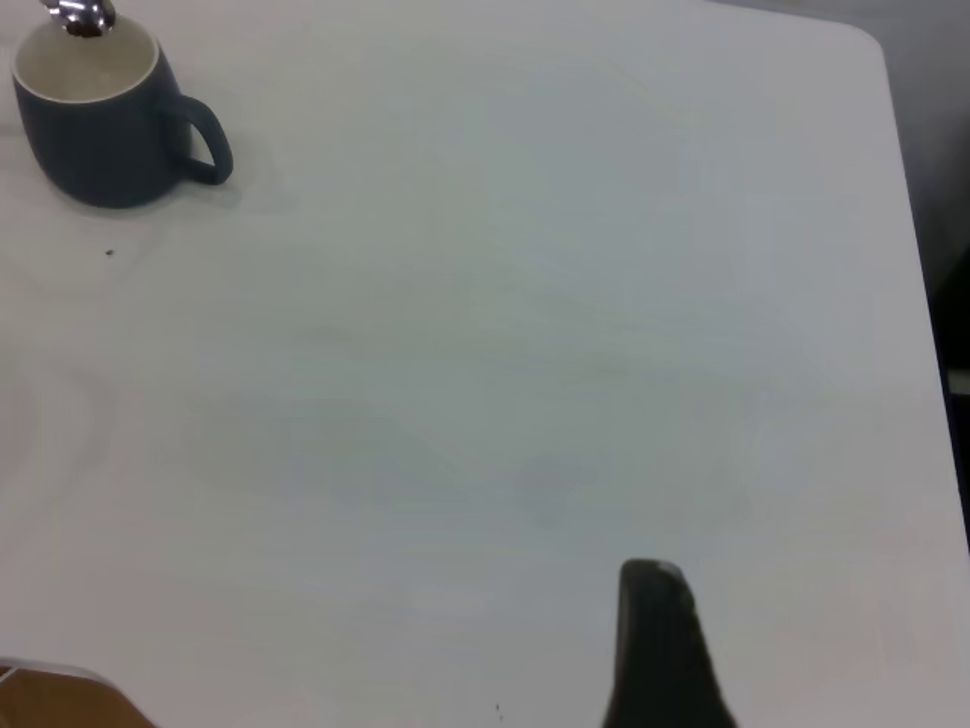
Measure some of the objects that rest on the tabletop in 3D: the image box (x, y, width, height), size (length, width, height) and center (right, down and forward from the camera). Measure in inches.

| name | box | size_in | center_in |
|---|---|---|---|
| dark blue mug | [12, 18, 221, 190] | [4.3, 2.9, 3.5] | [-8.5, -5.9, 22.2] |

